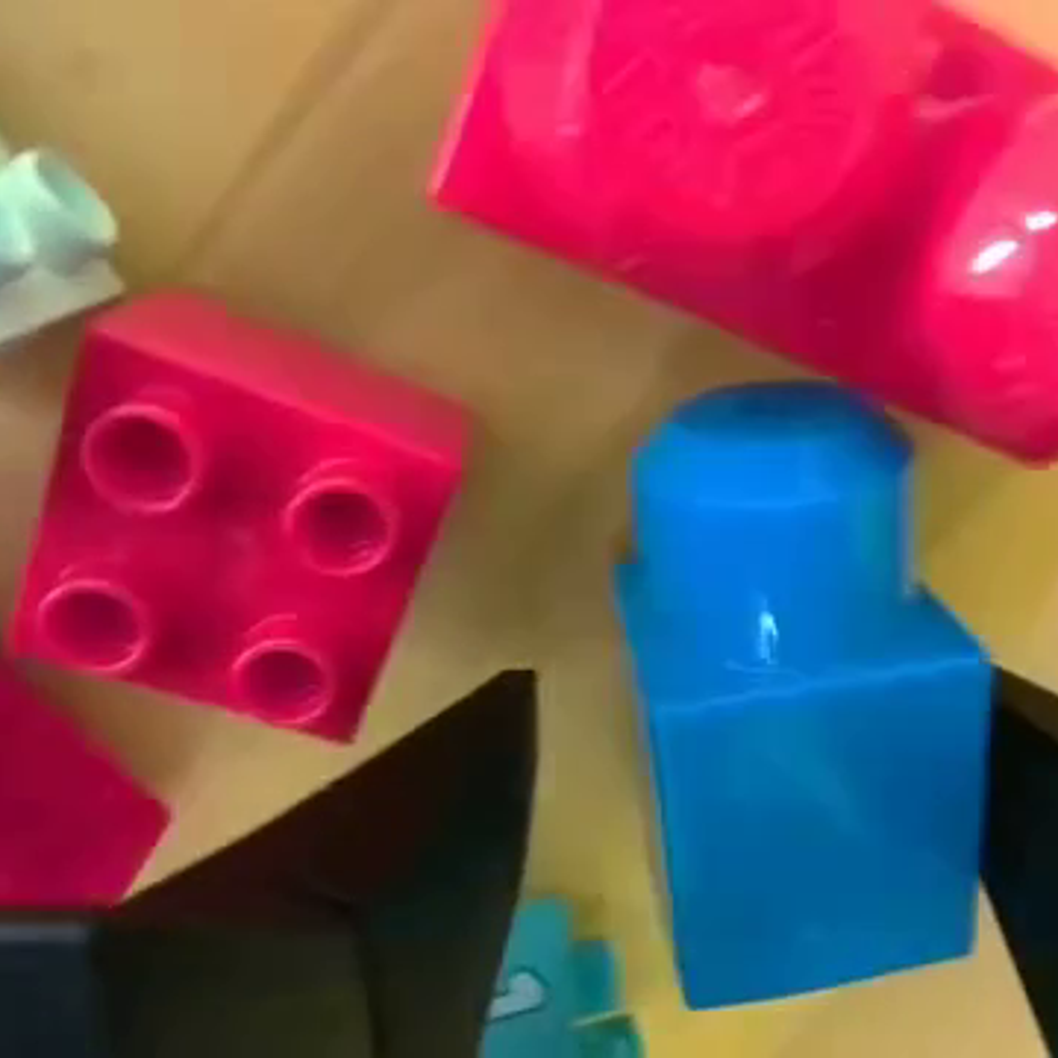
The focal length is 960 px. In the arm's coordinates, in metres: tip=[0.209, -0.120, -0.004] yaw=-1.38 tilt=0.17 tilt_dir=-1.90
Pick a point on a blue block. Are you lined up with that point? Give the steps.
Blue block: at (797, 721)
Spot straight below the gripper: (745, 704)
Error right in the picture ~ -0.002 m
Error up in the picture ~ 0.017 m
Picture right, in the arm's axes = (cos(yaw), sin(yaw)) = (cos(-1.38), sin(-1.38)) = (0.190, -0.982)
Picture up, in the arm's axes = (-sin(yaw), cos(yaw)) = (0.982, 0.190)
Move = error right * picture right + error up * picture up = -0.002 * (0.190, -0.982) + 0.017 * (0.982, 0.190) = (0.016, 0.005) m
Goal = tip + move = (0.209, -0.120) + (0.016, 0.005) = (0.225, -0.115) m
Length of the move = sqrt(0.016**2 + 0.005**2) = 0.017 m
Lined up (within 0.02 m)? 0.017 < 0.02, so yes
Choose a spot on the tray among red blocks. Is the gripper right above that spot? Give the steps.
Tray among red blocks: at (242, 545)
Spot straight below the gripper: (745, 704)
Error right in the picture ~ -0.047 m
Error up in the picture ~ 0.029 m
Picture right, in the arm's axes = (cos(yaw), sin(yaw)) = (cos(-1.38), sin(-1.38)) = (0.190, -0.982)
Picture up, in the arm's axes = (-sin(yaw), cos(yaw)) = (0.982, 0.190)
Move = error right * picture right + error up * picture up = -0.047 * (0.190, -0.982) + 0.029 * (0.982, 0.190) = (0.020, 0.052) m
Goal = tip + move = (0.209, -0.120) + (0.020, 0.052) = (0.229, -0.068) m
Length of the move = sqrt(0.020**2 + 0.052**2) = 0.056 m
Lined up (within 0.02 m)? 0.056 >= 0.02, so no
